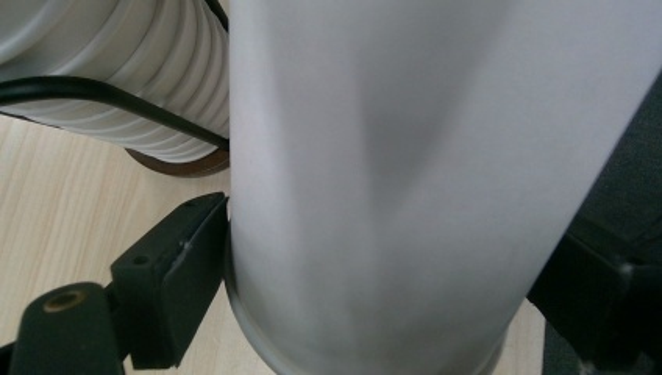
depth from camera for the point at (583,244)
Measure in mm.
Somewhere near 61 millimeters.

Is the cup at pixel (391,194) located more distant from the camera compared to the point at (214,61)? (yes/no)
No.

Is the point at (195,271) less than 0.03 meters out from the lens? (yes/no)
No.

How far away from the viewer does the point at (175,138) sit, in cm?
The point at (175,138) sits about 17.4 centimeters away.

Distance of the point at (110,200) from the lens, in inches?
Roughly 9.0 inches from the viewpoint.

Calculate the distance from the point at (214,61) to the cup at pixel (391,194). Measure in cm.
Straight line: 14.5 centimeters.

